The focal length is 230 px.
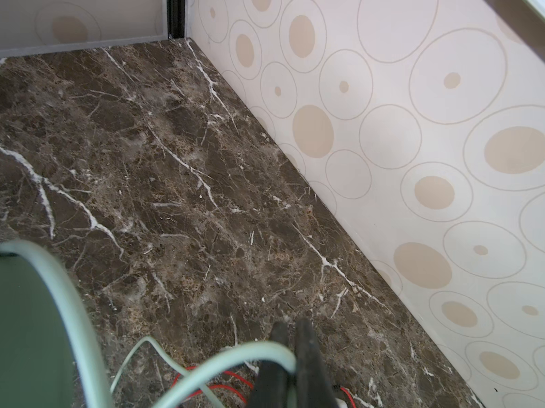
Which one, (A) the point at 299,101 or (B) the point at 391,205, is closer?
(B) the point at 391,205

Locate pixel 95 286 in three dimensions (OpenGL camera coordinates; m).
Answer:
(-0.238, -0.104, -0.336)

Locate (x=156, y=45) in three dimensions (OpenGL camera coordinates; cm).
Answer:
(-26.1, 34.0, -54.4)

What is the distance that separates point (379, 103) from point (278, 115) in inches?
9.13

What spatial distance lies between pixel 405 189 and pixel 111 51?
631 mm

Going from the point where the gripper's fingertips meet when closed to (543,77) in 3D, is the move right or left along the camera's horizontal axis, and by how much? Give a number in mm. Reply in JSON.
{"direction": "right", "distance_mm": 279}

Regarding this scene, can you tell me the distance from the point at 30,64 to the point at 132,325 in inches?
17.66

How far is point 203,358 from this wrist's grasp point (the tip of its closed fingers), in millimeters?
311

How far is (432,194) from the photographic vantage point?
35.6 centimetres

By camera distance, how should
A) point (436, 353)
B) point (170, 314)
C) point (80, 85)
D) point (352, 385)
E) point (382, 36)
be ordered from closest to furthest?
point (382, 36) < point (170, 314) < point (352, 385) < point (80, 85) < point (436, 353)

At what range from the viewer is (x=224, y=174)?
18.55 inches

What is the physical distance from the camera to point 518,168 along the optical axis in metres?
0.262

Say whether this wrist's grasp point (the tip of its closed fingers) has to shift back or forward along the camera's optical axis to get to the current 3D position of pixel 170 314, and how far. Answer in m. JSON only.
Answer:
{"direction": "forward", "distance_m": 0.255}

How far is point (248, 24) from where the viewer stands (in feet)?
1.517

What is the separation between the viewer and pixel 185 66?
21.61 inches

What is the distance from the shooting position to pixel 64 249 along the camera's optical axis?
341 millimetres

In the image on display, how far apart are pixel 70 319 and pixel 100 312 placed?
12.52 inches

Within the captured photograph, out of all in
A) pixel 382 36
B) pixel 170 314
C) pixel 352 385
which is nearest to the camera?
pixel 382 36

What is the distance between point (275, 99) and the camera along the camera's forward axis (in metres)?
0.503

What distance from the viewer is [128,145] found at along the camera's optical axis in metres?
0.429

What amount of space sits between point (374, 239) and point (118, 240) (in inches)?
18.52

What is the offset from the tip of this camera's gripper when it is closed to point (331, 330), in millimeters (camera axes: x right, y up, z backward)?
(103, -170, -324)

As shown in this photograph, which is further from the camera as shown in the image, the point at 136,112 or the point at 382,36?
the point at 136,112

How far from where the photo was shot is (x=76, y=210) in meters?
0.364

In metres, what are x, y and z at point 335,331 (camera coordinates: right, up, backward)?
(0.118, -0.222, -0.419)

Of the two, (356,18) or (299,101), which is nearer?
(356,18)

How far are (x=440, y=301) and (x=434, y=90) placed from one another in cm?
38.0
